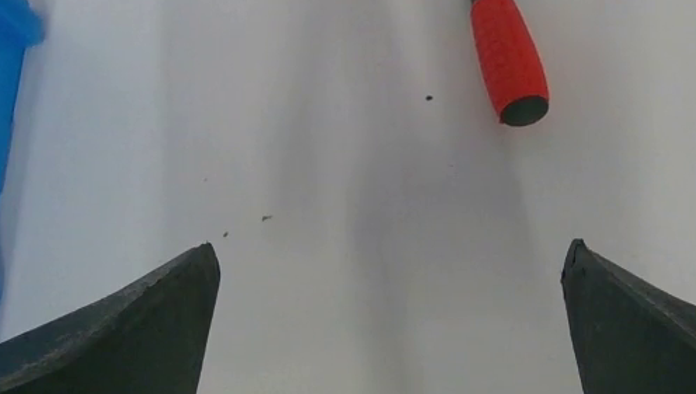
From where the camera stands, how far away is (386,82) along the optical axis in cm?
25.8

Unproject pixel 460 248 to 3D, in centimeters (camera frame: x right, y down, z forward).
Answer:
(4.3, 1.9, 22.4)

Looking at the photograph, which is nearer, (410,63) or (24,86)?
(410,63)

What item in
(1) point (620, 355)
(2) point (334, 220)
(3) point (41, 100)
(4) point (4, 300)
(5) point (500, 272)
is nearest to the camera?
(1) point (620, 355)

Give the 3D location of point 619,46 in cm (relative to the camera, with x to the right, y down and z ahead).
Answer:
(11.1, -6.1, 23.7)

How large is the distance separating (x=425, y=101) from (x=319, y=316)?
9.7cm

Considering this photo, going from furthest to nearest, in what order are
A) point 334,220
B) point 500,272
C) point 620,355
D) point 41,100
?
point 41,100
point 334,220
point 500,272
point 620,355

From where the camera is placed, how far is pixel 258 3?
292 mm

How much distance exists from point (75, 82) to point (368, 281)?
180mm

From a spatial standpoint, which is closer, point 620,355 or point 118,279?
point 620,355

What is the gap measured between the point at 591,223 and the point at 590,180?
17mm

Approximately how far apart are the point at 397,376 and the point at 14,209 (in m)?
0.189

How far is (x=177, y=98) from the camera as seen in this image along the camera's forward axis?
0.283 metres

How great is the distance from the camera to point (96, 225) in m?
0.268

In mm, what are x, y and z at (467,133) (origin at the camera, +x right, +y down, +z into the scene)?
(49, -25, 240)

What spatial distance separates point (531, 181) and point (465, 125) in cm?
3.6

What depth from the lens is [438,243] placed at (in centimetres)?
22.7

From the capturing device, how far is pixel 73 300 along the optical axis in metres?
0.257

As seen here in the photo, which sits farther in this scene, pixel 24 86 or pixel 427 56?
pixel 24 86

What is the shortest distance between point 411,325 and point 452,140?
0.247 ft

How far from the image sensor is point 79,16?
12.53 inches

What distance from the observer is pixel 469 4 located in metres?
0.262

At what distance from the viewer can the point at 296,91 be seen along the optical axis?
268 millimetres
